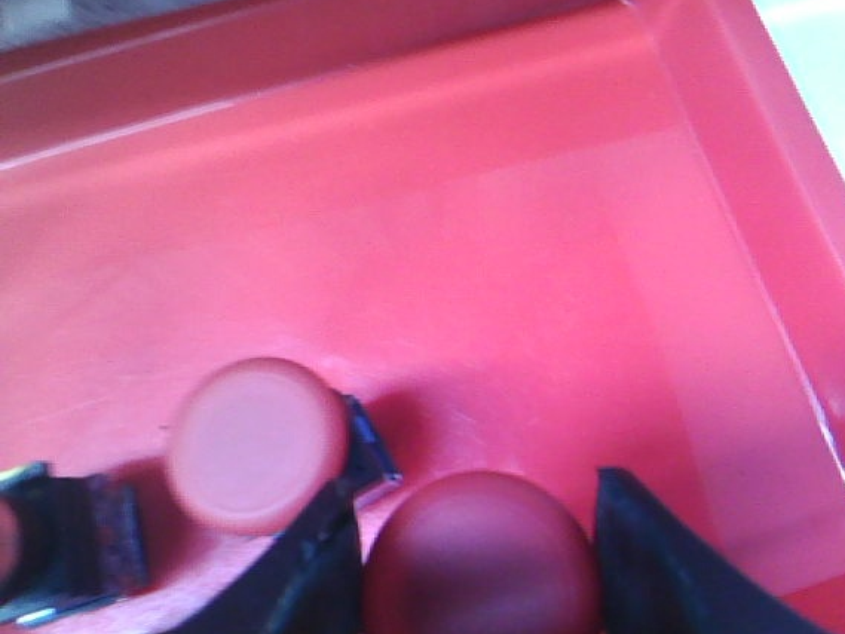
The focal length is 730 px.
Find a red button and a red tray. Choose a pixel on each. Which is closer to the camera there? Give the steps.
Red button: pixel (483, 588), depth ≈ 10.4 cm
Red tray: pixel (594, 216), depth ≈ 25.2 cm
Compare the depths: 10.4 < 25.2
Answer: red button
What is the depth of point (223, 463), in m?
0.156
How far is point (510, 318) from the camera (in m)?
0.242
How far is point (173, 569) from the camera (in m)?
0.222
